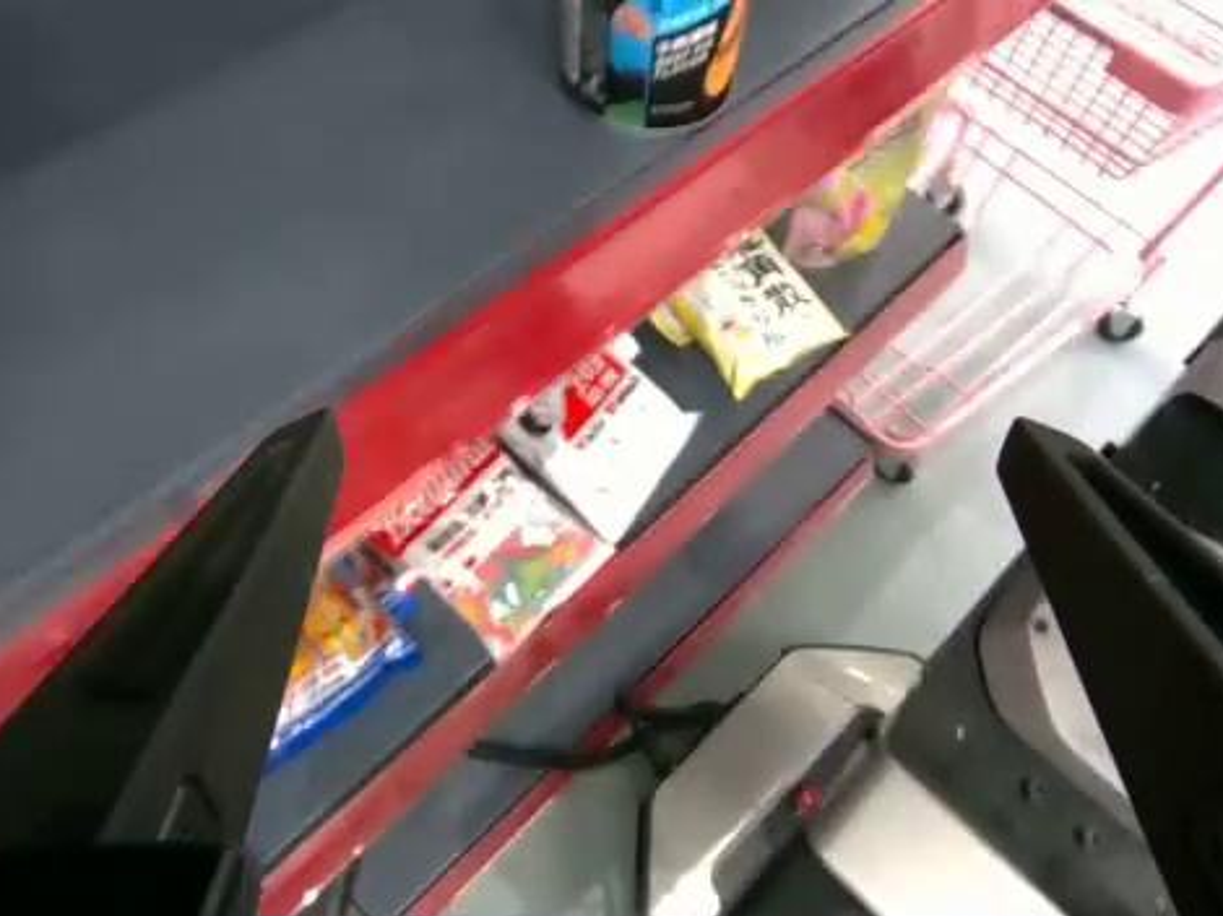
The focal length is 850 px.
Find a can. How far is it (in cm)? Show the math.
Position in the image: (651, 50)
Edges: (563, 65), (735, 65)
Apparent size = 735 − 563 = 172 px
Physical size ≈ 6.0 cm
Depth = focal length × physical size ÷ apparent size = 850 × 6.0 ÷ 172 = 29.7 cm
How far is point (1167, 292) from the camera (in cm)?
151.9
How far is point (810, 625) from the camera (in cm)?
124.3
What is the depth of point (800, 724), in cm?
96.0
